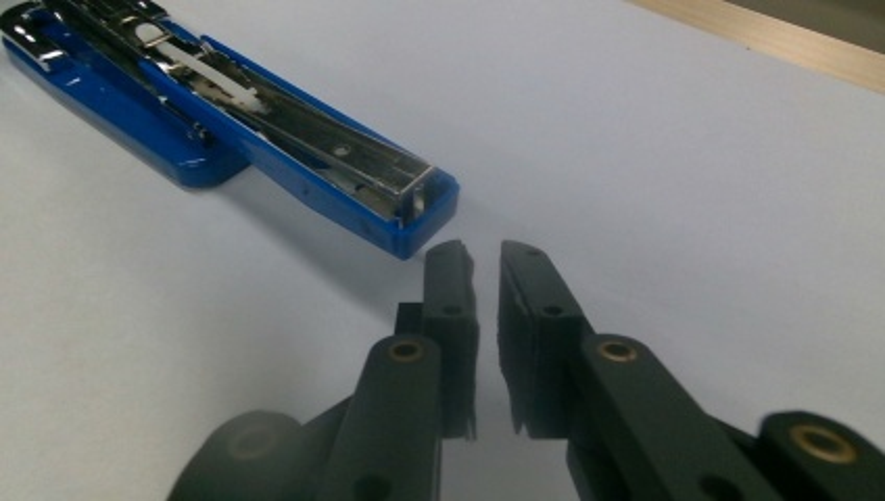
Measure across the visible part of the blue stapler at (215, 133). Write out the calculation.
True size ≈ 4.6 cm
Opposite edges: (186, 185), (255, 66)
Size in the image = √((255 − 186)² + (185 − 66)²) = 138 px
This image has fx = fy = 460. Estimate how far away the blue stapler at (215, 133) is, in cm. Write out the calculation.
Depth = focal length × true size ÷ size in the image = 460 × 4.6 ÷ 138 = 15.3 cm
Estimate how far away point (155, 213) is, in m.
0.149
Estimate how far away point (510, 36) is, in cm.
22.7
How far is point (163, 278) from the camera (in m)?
0.136
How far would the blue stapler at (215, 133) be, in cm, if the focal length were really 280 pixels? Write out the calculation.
Depth = focal length × true size ÷ size in the image = 280 × 4.6 ÷ 138 = 9.3 cm
